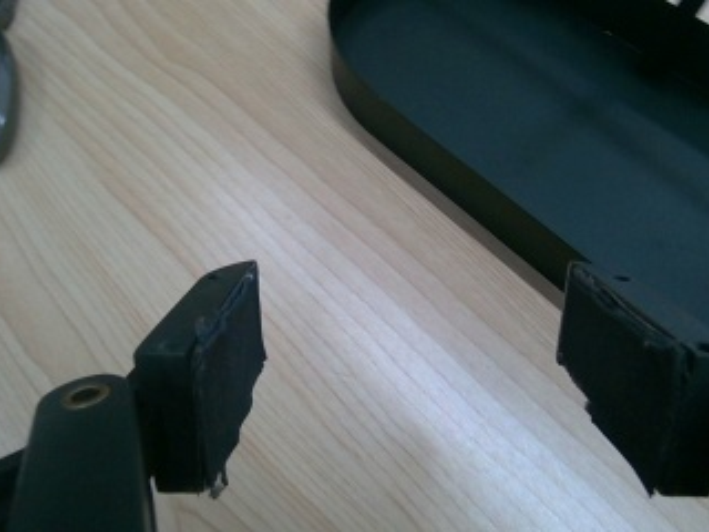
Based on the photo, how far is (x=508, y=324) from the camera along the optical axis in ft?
0.654

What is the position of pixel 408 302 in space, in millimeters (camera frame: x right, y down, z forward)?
(23, 15, 204)

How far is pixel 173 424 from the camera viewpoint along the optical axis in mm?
69

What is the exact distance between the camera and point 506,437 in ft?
0.593

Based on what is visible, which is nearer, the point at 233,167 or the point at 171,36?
the point at 233,167

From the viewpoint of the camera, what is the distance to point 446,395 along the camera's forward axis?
18.7cm

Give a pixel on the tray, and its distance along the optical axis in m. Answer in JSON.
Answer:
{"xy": [608, 142], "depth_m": 0.239}

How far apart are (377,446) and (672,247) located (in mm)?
159

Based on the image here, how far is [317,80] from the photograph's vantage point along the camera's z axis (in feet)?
0.844

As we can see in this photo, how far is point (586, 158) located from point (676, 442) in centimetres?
19.9

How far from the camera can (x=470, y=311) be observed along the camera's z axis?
20.2 centimetres

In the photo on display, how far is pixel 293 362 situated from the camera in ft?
0.633

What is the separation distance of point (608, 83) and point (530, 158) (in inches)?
2.84

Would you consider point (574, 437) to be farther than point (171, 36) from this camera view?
No

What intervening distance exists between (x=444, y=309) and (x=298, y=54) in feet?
0.538

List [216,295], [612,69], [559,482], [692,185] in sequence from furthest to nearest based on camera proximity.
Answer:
[612,69] → [692,185] → [559,482] → [216,295]

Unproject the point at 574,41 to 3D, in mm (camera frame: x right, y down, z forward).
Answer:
(126, -129, 270)

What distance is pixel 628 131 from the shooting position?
24.2 cm
